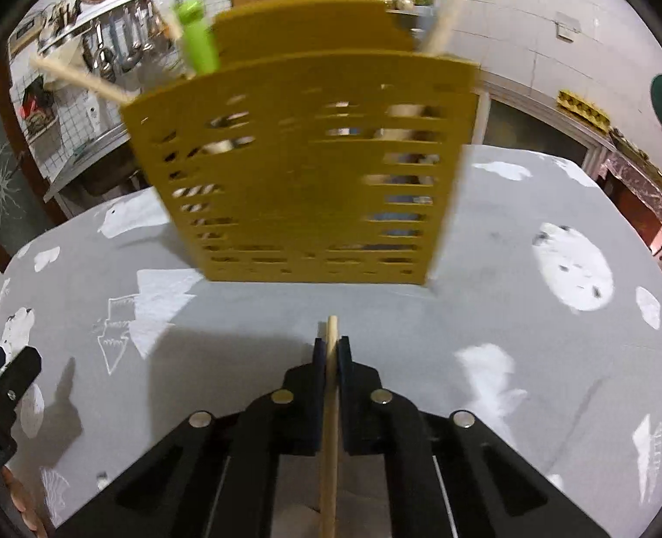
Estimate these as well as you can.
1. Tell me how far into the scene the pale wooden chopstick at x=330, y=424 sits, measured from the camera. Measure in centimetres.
10.0 cm
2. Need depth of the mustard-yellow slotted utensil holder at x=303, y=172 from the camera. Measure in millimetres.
107 mm
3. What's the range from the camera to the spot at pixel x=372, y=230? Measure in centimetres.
13.0 cm
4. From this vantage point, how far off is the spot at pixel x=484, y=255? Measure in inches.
6.6 in
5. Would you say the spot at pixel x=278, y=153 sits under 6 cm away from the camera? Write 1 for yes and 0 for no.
0
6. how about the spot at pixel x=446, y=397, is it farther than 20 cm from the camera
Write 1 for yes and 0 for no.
0
